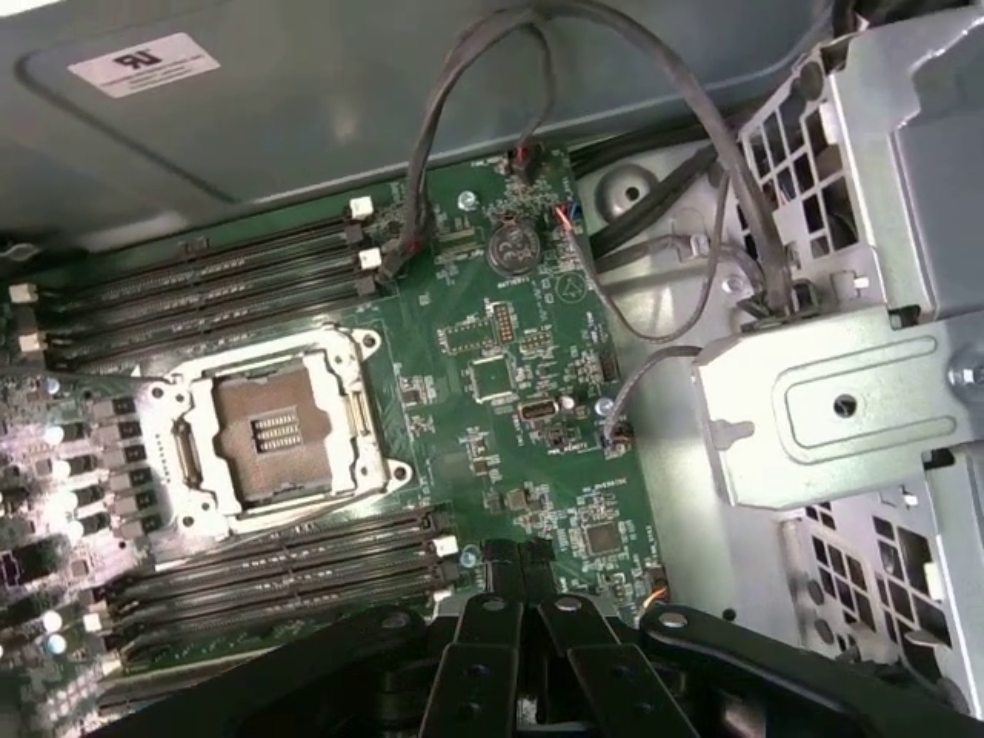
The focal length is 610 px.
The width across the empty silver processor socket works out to 99 mm.
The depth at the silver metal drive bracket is 164 mm.
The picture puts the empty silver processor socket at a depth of 254 mm.
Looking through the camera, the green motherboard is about 250 mm away.
